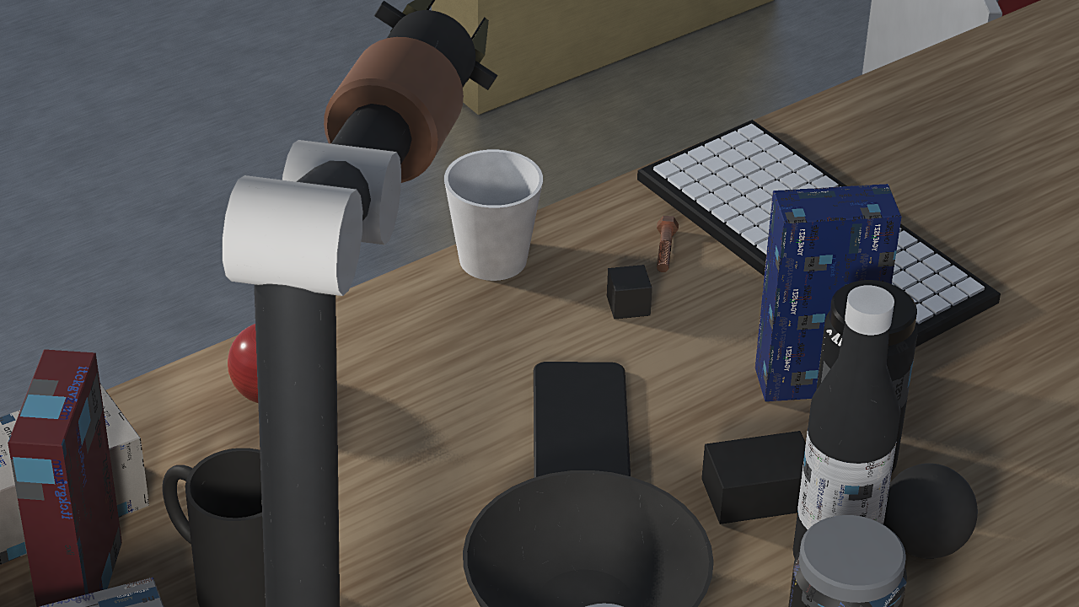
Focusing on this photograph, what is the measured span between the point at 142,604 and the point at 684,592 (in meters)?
0.36

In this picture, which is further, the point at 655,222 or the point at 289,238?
the point at 655,222

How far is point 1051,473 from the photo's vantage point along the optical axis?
5.530ft

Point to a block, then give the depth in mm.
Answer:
(629, 292), 1799 mm

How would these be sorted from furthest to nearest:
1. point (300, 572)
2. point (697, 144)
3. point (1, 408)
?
point (1, 408), point (697, 144), point (300, 572)

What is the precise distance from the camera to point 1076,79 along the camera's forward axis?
6.870 feet

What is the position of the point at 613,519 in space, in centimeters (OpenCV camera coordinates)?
(5.2, 15.2, 160.6)

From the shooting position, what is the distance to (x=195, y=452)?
1.69m

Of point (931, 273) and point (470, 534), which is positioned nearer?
point (470, 534)

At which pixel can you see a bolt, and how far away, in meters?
[667,234], 1.881 meters

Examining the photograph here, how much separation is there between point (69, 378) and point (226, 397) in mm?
264

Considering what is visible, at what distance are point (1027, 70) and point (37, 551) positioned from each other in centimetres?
105.8

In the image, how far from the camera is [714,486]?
163.8 centimetres

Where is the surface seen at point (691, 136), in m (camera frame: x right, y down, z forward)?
(0.224, -0.247, 3.370)

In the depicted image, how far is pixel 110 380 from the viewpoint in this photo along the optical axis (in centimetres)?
292.4

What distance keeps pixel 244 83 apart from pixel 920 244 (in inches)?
70.08

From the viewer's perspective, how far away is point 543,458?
1677 millimetres

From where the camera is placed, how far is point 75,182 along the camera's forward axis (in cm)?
325.4

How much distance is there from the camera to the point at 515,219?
1805 mm
